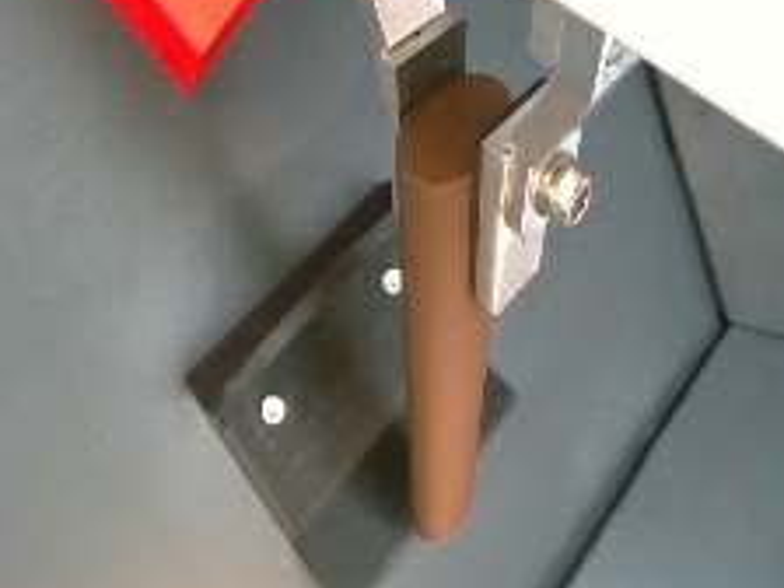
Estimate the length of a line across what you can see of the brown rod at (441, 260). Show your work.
Physical size ≈ 15.5 cm
Endpoints: (420, 528), (457, 78)
Size in pixels = √((457 − 420)² + (528 − 78)²) = 452 px
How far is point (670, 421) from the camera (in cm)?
40.1
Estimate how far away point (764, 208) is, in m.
0.390
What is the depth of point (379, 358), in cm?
27.9
